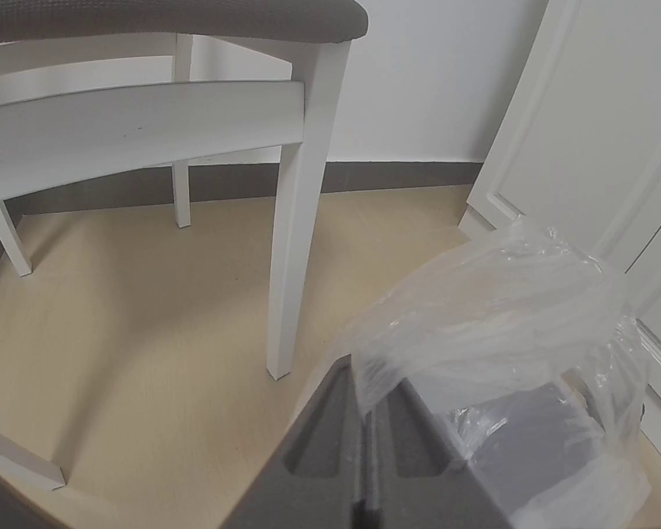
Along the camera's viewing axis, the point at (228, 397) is 0.40 m out.
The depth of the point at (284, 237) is 0.25 m.
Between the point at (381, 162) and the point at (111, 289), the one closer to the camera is the point at (111, 289).
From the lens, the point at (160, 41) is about 0.33 m away.
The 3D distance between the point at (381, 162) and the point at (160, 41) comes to 0.61 m.
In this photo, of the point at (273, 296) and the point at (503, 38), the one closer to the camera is the point at (273, 296).
